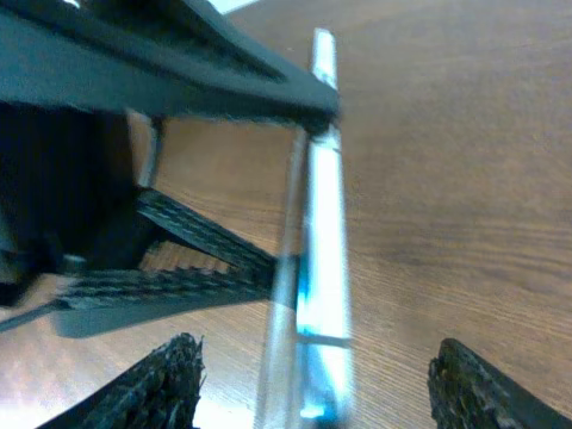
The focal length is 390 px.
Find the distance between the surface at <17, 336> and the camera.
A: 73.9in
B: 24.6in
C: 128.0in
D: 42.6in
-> B: 24.6in
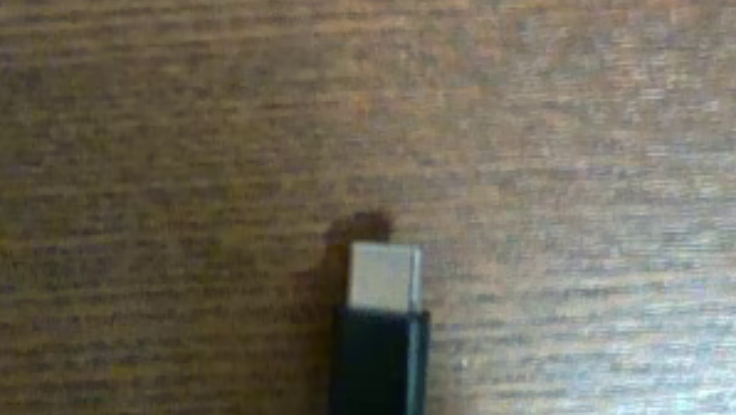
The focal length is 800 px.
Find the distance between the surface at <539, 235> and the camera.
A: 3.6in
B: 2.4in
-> A: 3.6in
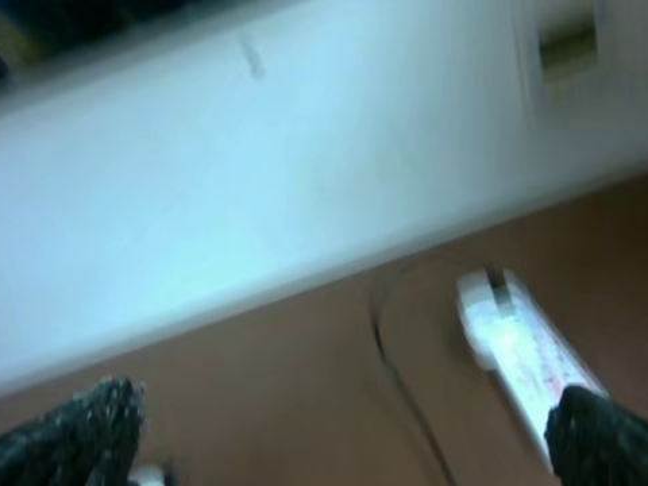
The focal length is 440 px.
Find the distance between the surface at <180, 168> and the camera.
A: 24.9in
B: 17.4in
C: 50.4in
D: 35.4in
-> A: 24.9in
